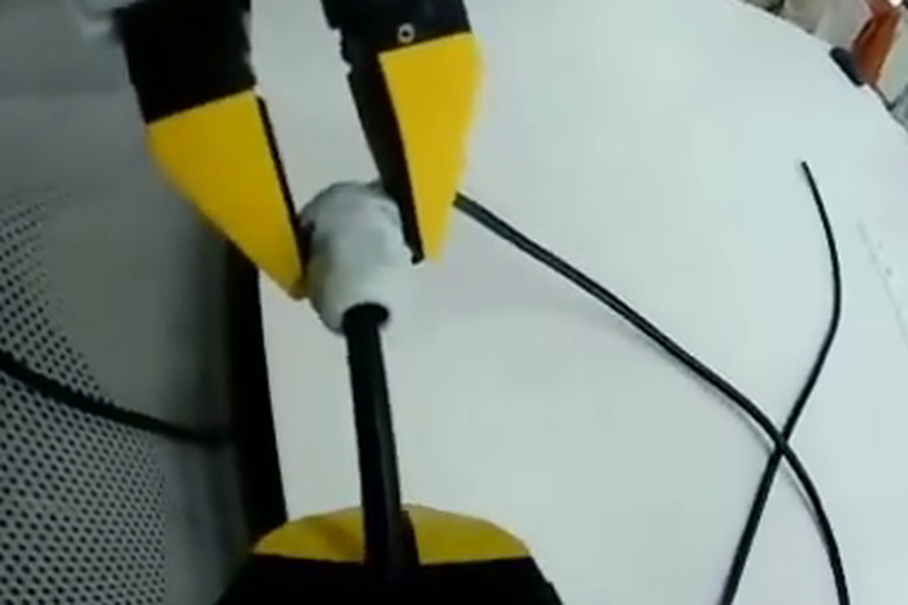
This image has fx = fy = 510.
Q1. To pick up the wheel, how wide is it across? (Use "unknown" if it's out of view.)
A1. unknown

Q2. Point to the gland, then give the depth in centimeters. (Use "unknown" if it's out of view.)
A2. column 352, row 245, 10.0 centimeters

